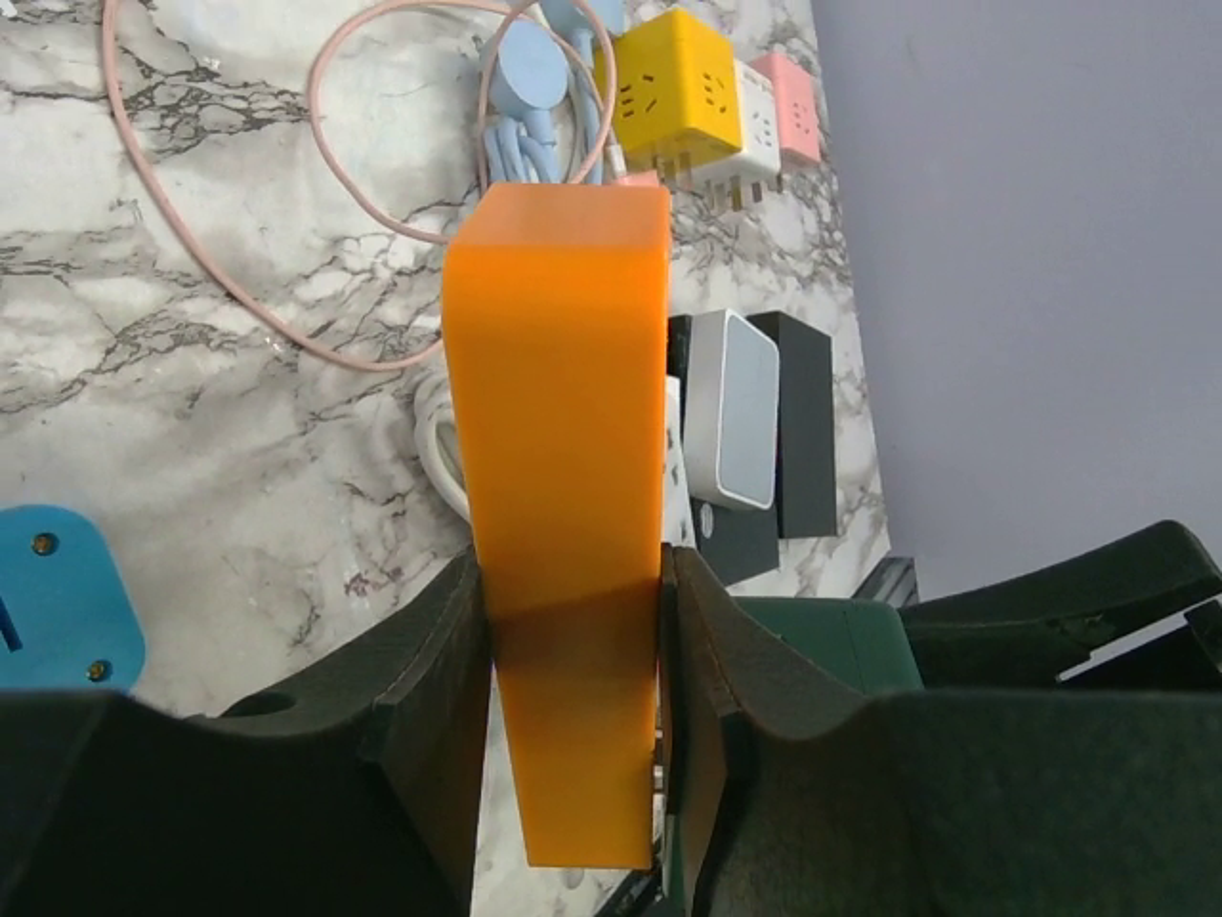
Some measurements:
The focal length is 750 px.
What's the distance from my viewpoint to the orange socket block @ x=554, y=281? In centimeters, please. 9.7 cm or so.
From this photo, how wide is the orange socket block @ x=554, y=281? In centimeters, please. I'd say 2.9 cm.
